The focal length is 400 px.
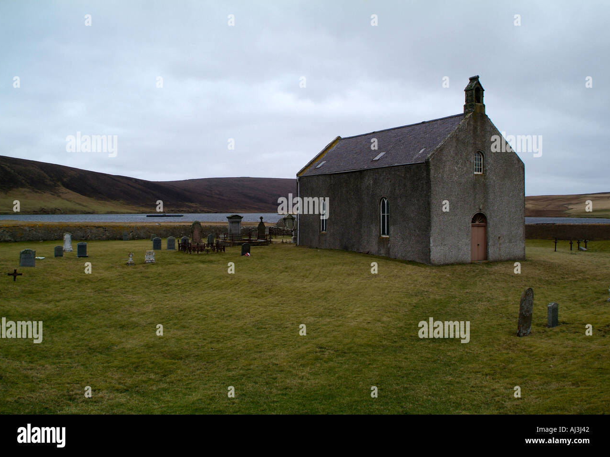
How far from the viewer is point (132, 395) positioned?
8.20m

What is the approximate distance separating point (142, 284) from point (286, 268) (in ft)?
27.8

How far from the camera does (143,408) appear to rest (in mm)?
7538

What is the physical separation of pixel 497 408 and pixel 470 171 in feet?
69.8

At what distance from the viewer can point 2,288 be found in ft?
52.9

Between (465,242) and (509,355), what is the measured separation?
16.2 m

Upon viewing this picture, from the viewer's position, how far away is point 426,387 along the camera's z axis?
28.2ft

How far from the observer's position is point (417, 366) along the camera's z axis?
9.99 metres

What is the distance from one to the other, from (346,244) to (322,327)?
1865cm

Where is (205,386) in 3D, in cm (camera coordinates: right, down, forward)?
(-216, 344, 865)

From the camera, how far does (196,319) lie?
14202mm

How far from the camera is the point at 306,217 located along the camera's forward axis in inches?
1436

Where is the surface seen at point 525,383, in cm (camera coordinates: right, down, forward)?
(475, 334, 860)

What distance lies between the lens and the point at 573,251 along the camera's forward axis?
33.3 metres

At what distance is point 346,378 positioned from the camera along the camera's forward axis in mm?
9215

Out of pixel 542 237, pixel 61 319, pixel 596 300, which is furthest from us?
pixel 542 237

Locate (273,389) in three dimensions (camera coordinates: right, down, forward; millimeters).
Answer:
(-673, 3435, 8521)

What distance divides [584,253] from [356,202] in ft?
63.1

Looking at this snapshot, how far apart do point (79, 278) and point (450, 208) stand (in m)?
21.3

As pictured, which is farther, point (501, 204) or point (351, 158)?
point (351, 158)

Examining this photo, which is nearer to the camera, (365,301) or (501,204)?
(365,301)
